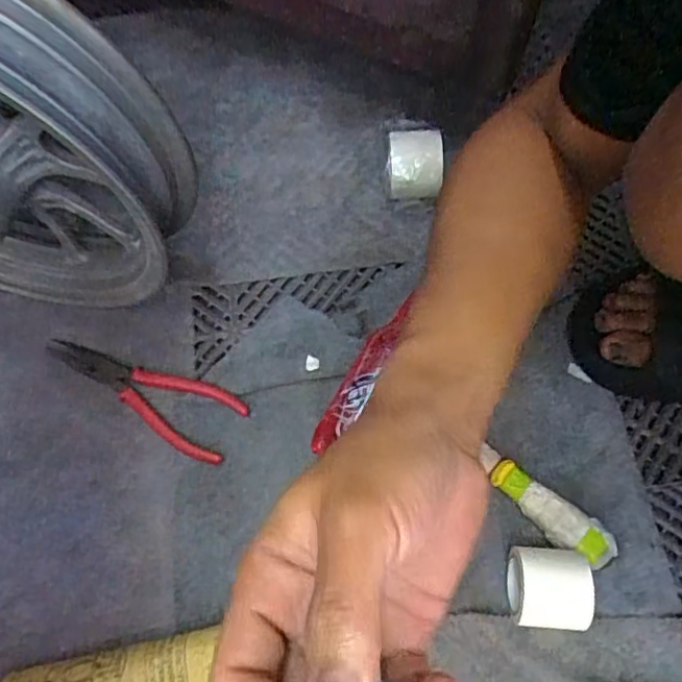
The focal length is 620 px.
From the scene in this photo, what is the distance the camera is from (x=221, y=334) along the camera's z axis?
58.8 cm

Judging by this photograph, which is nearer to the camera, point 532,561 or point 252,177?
point 532,561

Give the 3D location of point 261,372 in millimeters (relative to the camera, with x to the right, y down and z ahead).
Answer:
(-70, 28, 548)

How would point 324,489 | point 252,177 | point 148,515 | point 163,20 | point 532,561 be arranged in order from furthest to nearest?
point 163,20
point 252,177
point 148,515
point 532,561
point 324,489

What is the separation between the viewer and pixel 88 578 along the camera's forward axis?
495 mm

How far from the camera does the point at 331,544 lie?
0.20 meters

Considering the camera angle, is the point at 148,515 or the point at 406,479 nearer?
the point at 406,479

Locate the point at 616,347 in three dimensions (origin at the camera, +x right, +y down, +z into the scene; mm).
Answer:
(241, 6, 542)

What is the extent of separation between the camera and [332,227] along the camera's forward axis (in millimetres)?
624

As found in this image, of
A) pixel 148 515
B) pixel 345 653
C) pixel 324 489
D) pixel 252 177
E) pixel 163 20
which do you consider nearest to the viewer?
pixel 345 653

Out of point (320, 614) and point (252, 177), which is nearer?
point (320, 614)

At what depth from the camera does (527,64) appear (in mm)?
504

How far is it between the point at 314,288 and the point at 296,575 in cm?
41.0

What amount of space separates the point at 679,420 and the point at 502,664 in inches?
10.21

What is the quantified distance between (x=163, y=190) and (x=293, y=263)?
17.9cm

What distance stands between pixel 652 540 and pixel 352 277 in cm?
34.1

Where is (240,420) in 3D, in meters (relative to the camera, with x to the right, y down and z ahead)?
(-0.087, 0.069, 0.538)

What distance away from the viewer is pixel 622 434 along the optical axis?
539 mm

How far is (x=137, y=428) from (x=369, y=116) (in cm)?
40.6

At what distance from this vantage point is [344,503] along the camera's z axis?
0.671 ft

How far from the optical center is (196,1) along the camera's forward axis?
26.71 inches

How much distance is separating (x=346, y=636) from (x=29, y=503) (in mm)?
434

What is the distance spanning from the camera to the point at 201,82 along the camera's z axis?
0.70 m
